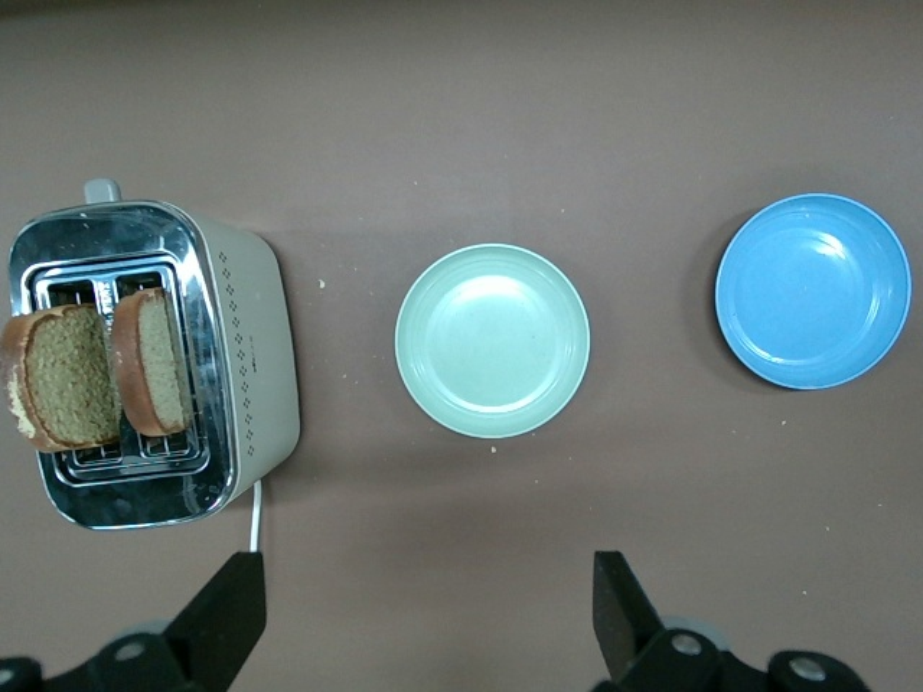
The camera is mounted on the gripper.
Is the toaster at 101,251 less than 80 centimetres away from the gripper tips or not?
Yes.
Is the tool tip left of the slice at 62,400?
No.
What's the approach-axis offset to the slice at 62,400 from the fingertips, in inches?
Something like 9.1 inches.
